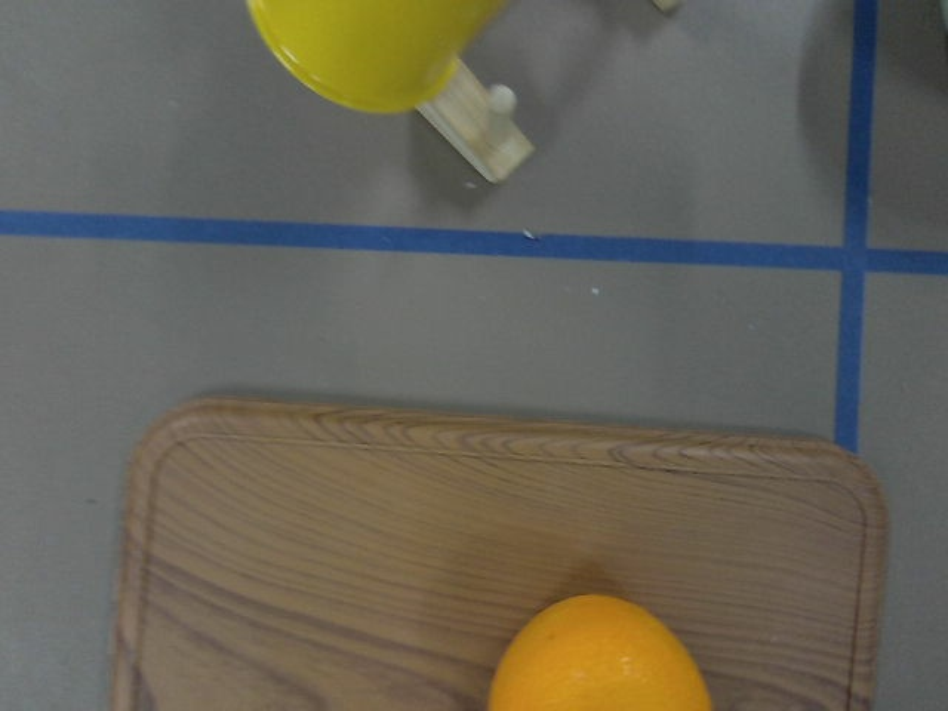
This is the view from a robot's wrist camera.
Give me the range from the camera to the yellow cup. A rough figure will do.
200 millimeters

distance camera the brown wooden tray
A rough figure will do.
265 millimeters

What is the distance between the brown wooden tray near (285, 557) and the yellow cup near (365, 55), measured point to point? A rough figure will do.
182 millimeters

